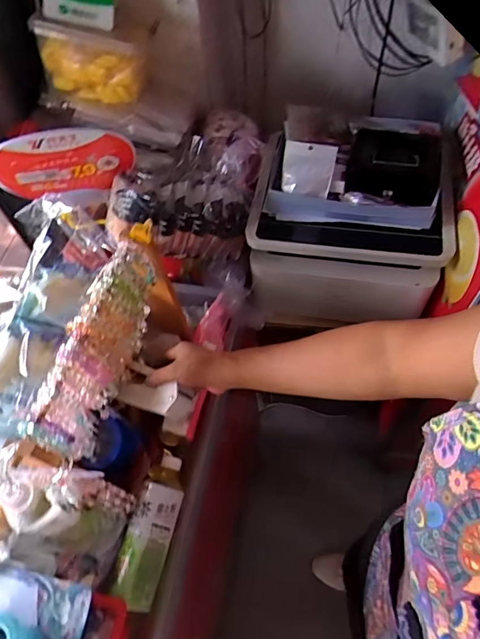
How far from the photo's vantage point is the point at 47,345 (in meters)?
0.652

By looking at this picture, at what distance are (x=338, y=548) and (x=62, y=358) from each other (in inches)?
44.48

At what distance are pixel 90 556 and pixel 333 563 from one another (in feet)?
2.876

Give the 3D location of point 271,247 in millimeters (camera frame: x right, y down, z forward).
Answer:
(60, -136, 842)

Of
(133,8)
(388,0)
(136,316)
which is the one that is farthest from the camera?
(388,0)

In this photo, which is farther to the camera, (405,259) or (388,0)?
(388,0)

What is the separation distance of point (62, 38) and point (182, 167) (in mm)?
280

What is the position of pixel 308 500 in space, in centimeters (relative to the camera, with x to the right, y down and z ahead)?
(20.5, 54.2, 133.1)

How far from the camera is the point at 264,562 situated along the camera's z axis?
1248mm

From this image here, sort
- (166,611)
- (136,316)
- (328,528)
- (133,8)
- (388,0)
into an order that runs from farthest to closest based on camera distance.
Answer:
1. (328,528)
2. (388,0)
3. (133,8)
4. (166,611)
5. (136,316)

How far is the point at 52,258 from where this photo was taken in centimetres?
70.3

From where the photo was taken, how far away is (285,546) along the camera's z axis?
1278mm

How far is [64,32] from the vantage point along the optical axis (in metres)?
0.738

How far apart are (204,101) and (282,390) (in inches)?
28.24

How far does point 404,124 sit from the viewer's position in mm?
885

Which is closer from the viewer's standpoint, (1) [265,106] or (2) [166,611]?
(2) [166,611]

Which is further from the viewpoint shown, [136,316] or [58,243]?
[58,243]

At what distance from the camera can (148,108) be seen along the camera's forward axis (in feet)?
2.805

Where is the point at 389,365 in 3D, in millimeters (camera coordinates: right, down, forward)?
(158, 49, 473)

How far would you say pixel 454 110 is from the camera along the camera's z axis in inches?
37.48

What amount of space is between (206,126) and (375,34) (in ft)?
1.286

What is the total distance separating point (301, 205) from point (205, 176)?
7.28 inches

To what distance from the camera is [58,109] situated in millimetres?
830
